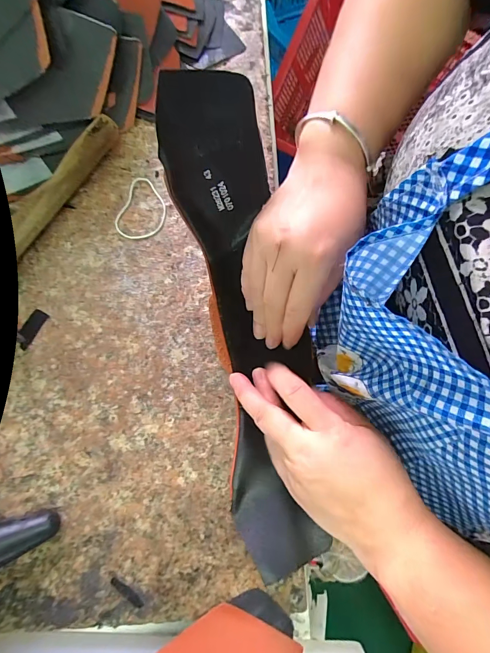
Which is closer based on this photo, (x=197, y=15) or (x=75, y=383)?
(x=75, y=383)

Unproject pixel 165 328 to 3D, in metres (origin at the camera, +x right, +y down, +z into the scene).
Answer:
(-0.069, 0.002, 0.299)

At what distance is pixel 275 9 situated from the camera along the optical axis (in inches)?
39.18

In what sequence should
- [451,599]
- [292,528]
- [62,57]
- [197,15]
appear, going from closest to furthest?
[451,599] → [292,528] → [62,57] → [197,15]

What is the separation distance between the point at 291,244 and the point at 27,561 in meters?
0.309

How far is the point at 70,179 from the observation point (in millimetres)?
302

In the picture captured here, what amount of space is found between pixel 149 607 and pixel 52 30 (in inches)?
17.68

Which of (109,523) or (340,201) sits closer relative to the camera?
(340,201)

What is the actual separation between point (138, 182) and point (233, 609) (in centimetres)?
36.9

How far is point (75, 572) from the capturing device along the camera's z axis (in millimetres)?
263

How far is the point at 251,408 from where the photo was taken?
24.7cm

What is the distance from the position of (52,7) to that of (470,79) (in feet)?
0.973

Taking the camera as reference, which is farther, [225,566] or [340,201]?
[225,566]

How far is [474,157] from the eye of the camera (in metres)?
0.157

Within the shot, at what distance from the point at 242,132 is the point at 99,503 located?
0.301m

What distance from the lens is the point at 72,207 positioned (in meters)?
0.318

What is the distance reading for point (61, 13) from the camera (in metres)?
0.264

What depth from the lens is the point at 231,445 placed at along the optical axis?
0.282 metres

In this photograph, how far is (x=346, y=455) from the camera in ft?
0.700

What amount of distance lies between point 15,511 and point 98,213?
25.8 centimetres

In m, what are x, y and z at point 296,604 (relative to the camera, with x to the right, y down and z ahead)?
(0.040, 0.213, 0.262)

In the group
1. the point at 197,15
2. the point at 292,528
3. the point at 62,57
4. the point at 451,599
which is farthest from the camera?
the point at 197,15

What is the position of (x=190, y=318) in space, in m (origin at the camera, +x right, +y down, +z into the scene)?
(-0.048, -0.008, 0.301)
